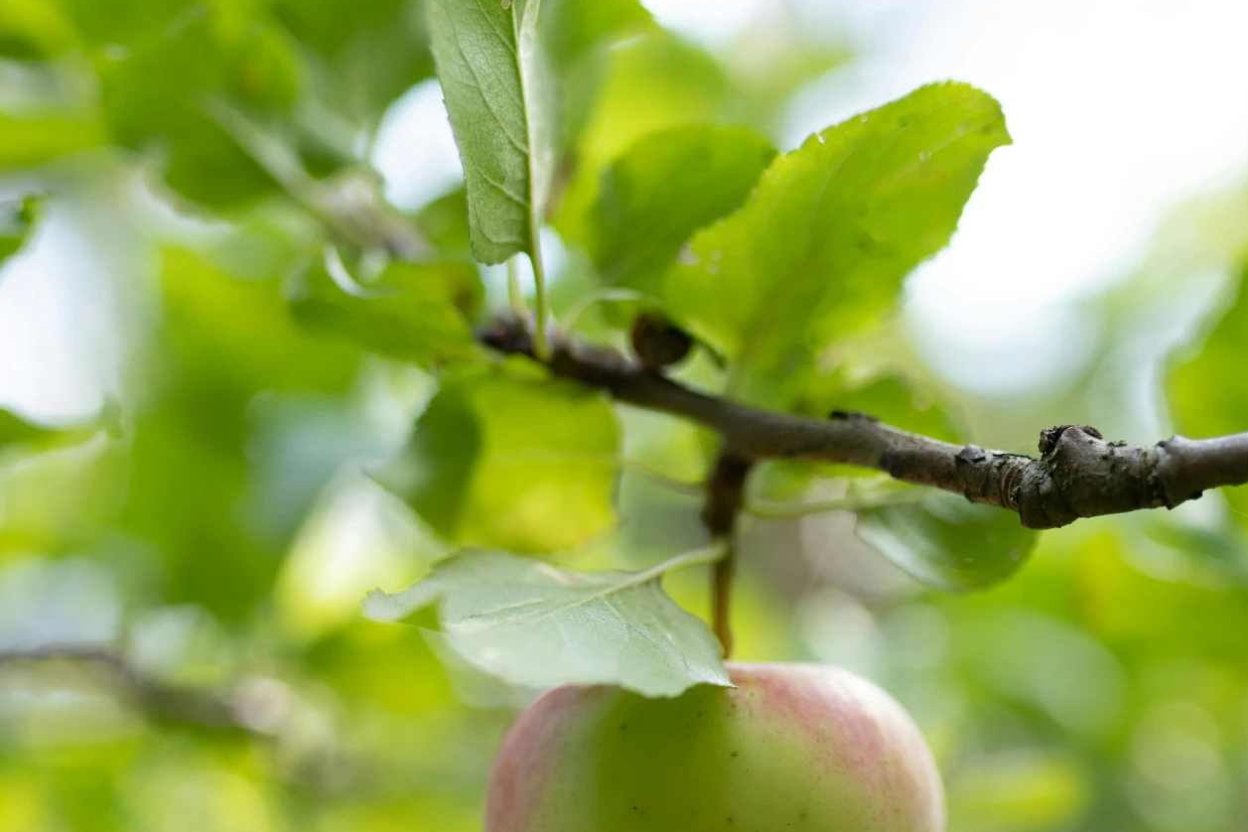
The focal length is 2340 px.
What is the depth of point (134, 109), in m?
0.46
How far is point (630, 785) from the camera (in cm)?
35.3
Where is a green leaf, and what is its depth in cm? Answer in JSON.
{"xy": [497, 50], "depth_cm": 35.1}
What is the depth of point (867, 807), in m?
0.36
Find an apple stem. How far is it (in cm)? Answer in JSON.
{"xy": [724, 534], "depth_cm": 40.2}
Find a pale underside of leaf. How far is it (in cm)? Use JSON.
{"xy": [563, 625], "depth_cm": 32.9}
